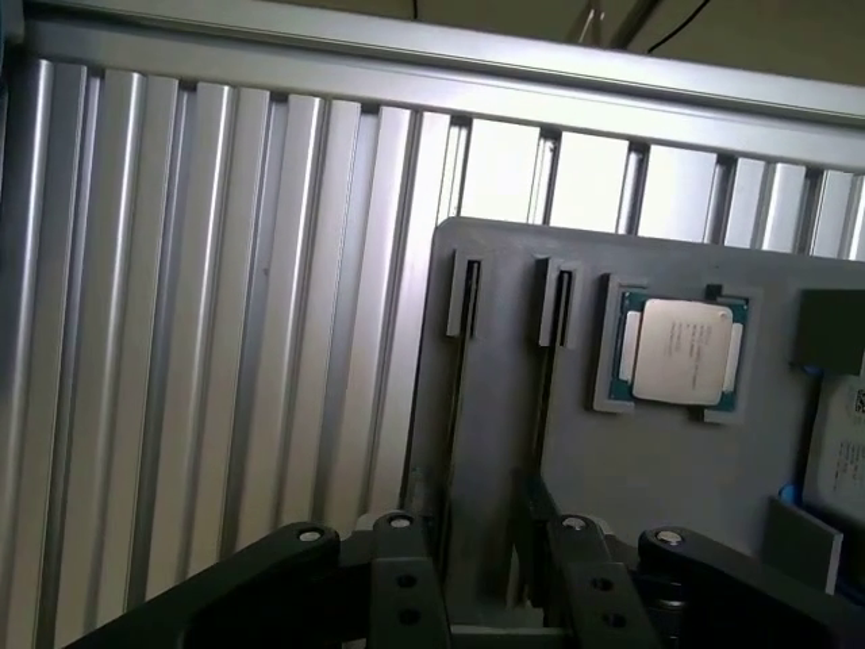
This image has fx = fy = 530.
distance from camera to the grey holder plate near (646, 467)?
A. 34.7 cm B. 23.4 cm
B
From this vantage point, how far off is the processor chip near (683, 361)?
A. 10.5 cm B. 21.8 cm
B
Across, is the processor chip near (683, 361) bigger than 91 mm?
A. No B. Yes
A
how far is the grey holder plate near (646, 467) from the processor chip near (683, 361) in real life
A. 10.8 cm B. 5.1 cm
B
